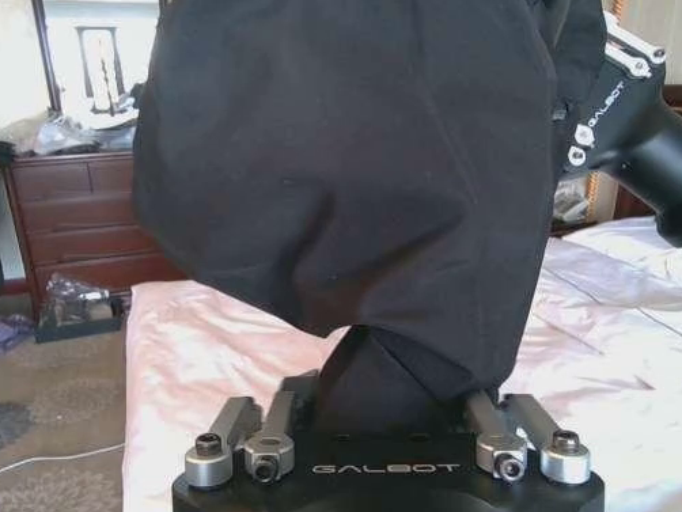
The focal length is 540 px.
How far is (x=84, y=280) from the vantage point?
2.98 m

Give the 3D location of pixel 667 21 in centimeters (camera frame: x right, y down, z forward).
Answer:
(132.2, -95.1, 216.3)

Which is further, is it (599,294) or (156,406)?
(599,294)

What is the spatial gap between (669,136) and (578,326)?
1.18m

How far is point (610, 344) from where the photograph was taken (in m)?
1.27

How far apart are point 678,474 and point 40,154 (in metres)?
2.98

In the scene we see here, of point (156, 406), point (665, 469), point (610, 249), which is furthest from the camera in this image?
point (610, 249)

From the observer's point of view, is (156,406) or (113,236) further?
(113,236)

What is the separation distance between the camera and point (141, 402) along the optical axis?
1120mm

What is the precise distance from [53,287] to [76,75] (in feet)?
3.96

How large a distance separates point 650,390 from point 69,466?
178.6cm

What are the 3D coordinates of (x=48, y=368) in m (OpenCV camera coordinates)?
(-1.339, 0.517, 2.430)

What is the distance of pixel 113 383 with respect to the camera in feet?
7.60

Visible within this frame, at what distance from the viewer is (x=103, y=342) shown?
2668 millimetres

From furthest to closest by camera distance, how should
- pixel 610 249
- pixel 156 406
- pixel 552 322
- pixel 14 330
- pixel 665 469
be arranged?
1. pixel 14 330
2. pixel 610 249
3. pixel 552 322
4. pixel 156 406
5. pixel 665 469

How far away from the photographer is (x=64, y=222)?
2.87m

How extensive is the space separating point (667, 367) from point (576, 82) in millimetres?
1080

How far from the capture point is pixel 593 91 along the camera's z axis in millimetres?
306

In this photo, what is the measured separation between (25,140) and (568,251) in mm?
2636

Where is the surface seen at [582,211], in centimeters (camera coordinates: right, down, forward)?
(112.7, -20.9, 249.5)

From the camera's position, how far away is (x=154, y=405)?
1098 millimetres

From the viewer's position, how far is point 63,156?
9.097ft

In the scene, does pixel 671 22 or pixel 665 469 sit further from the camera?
pixel 671 22
